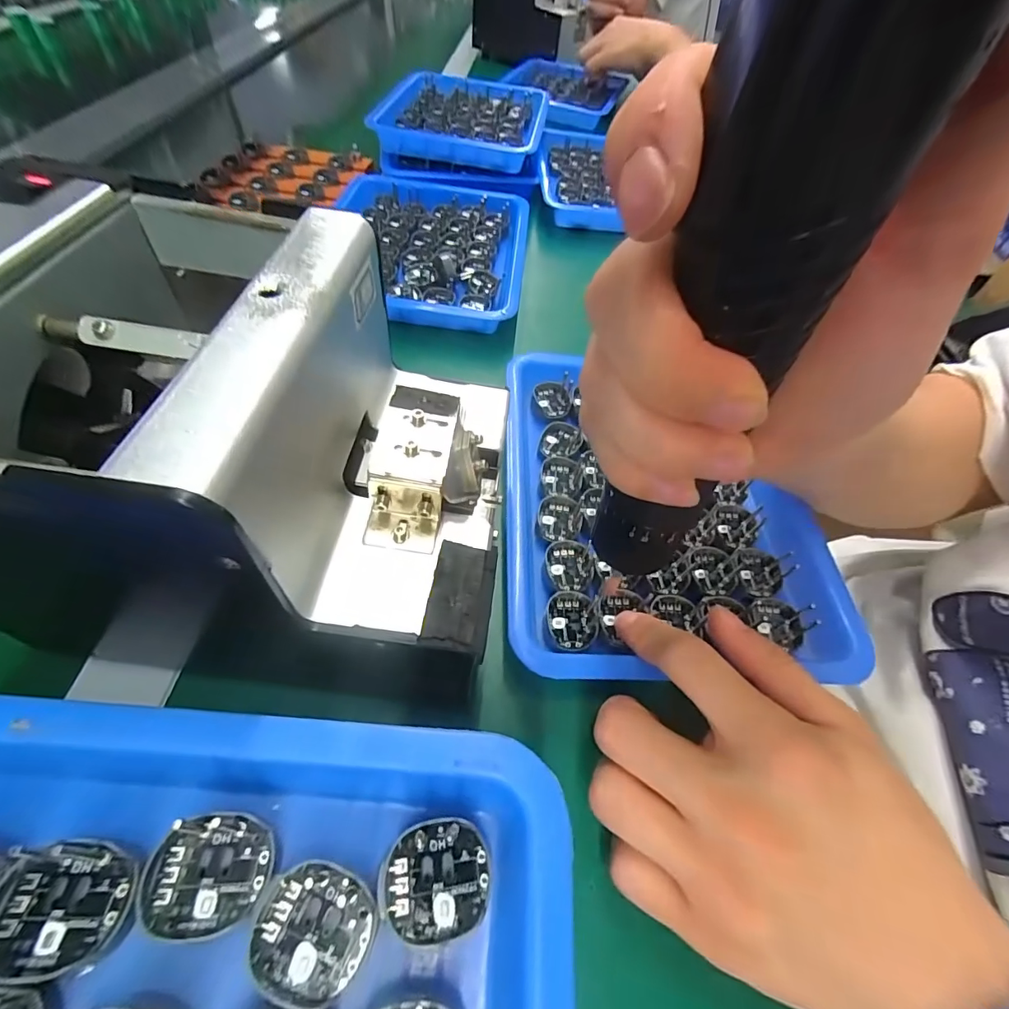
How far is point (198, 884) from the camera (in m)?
0.113
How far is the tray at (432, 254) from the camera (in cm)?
41.2
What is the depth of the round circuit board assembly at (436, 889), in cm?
12.0
